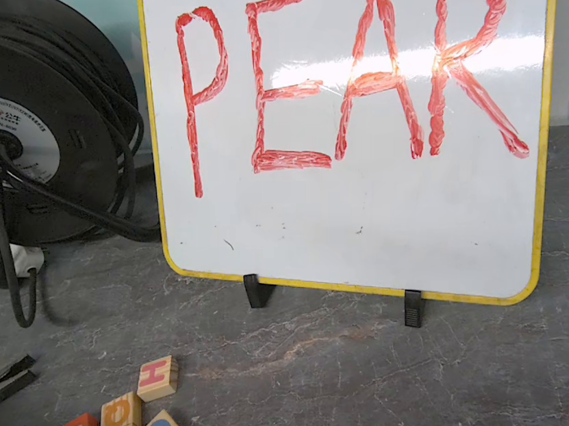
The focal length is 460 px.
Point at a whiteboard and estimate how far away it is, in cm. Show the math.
Pixel: (390, 204)
Opposite edges: (145, 61), (549, 86)
Apparent size = √((549 - 145)² + (86 - 61)²) = 405 px
Actual size ≈ 34.9 cm
Distance = focal length × actual size / apparent size = 460 × 34.9 / 405 = 39.6 cm
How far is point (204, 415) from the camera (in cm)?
38.6
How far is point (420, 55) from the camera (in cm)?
34.5
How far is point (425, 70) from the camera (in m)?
0.35
